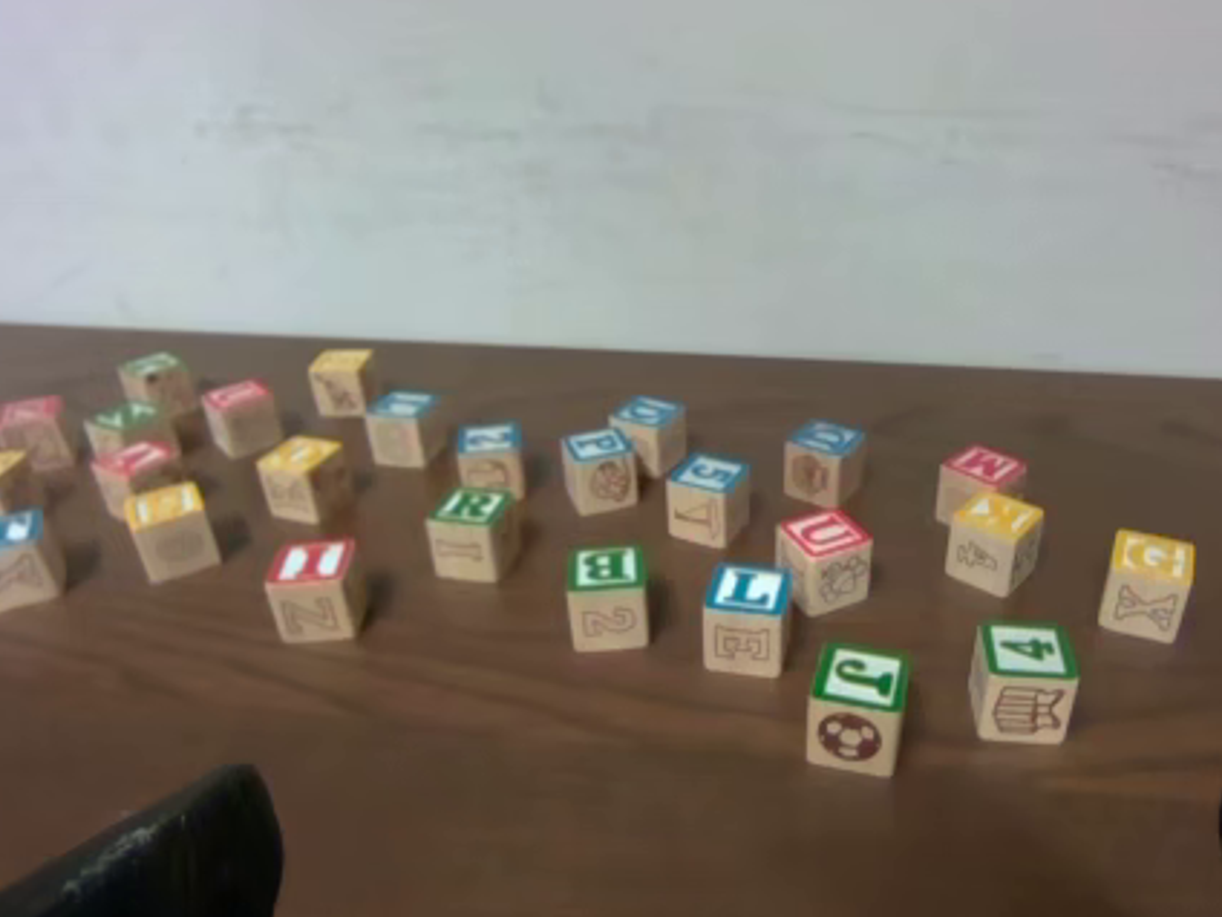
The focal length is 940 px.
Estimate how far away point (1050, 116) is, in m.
0.531
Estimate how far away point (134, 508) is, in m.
0.410
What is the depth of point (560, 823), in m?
0.302
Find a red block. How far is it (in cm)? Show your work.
Location: (825, 557)
Opposite edges: (824, 511), (824, 612)
Apparent size = 612 − 511 = 101 px
Real size ≈ 4.2 cm
Distance = focal length × real size ÷ apparent size = 940 × 4.2 ÷ 101 = 39.1 cm
